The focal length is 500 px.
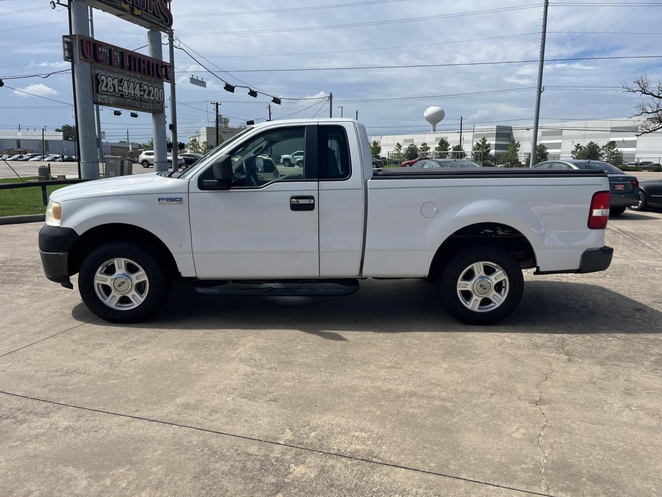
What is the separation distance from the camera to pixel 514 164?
6788cm

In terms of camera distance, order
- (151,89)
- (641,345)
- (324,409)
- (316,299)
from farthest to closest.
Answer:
1. (151,89)
2. (316,299)
3. (641,345)
4. (324,409)

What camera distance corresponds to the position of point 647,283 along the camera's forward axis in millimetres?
6840

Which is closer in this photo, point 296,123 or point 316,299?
point 296,123

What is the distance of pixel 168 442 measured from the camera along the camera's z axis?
3.03 m

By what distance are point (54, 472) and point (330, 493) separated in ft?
4.97

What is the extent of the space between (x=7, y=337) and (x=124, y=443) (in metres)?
2.55

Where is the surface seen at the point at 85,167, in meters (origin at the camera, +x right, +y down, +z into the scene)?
(-8.62, -2.85, 17.72)

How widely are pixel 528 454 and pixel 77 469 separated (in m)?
2.54

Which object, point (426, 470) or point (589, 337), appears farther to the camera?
point (589, 337)

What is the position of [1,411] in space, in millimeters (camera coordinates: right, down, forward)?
(-2216, 1096, 3391)

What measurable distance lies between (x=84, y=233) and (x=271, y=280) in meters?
1.90

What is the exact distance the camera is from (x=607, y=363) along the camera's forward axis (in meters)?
4.19

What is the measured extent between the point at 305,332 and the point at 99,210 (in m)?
2.32

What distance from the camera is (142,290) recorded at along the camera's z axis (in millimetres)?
5105

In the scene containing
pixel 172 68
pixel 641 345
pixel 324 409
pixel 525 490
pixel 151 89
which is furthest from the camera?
pixel 172 68

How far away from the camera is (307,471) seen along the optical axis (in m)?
2.76

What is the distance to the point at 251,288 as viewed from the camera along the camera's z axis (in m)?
4.99

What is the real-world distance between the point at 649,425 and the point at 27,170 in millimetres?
49757

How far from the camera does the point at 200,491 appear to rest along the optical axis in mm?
2596

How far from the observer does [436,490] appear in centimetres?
260

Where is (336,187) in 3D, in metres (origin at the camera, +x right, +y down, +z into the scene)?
(0.05, -0.58, 4.81)

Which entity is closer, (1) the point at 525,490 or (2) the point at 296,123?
(1) the point at 525,490
